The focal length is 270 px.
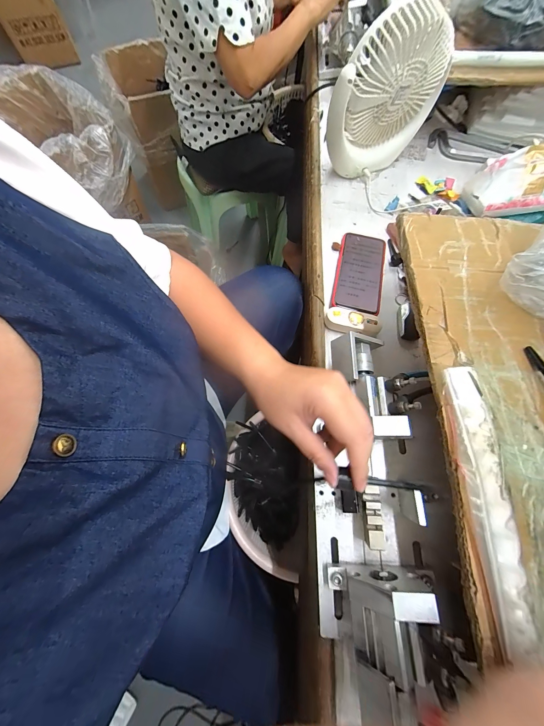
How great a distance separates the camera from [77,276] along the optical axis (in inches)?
8.19

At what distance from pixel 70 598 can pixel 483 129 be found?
3.116 feet

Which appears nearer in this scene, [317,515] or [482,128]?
[317,515]

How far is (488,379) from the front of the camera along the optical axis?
270 millimetres

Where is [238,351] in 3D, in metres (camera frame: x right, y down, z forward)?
(-0.036, -0.012, 0.288)

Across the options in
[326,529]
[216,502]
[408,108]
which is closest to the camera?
[326,529]

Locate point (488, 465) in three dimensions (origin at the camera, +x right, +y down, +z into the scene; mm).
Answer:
(183, 86, 229)

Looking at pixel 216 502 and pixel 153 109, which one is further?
pixel 153 109

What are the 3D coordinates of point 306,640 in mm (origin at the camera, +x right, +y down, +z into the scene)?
(51, 410, 401)

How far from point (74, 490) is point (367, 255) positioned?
499mm

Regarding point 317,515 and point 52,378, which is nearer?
point 52,378

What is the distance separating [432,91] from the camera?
449 millimetres

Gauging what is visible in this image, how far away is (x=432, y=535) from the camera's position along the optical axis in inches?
11.87

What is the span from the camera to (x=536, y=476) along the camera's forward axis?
24.0cm

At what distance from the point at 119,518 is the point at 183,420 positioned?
8.7 cm

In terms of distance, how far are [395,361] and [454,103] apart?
63.5 centimetres

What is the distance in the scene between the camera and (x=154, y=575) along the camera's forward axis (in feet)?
0.623

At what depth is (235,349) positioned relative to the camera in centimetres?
29.0

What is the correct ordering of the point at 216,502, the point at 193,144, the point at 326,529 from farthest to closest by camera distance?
the point at 193,144 > the point at 216,502 > the point at 326,529

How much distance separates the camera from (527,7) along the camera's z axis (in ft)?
1.483

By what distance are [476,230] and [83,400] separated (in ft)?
1.510

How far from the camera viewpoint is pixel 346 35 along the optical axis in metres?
0.590

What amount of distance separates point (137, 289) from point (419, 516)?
13.52 inches
